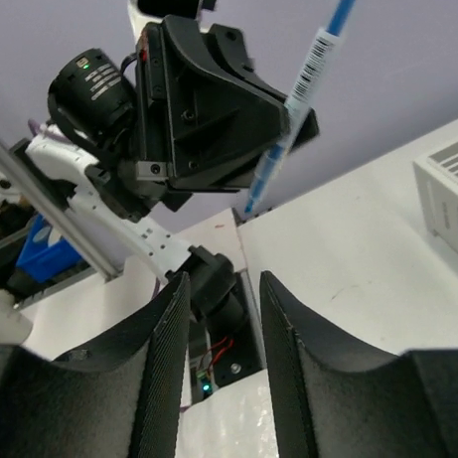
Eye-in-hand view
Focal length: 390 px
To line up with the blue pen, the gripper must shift right.
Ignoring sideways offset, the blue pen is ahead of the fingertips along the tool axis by 2.0 inches.
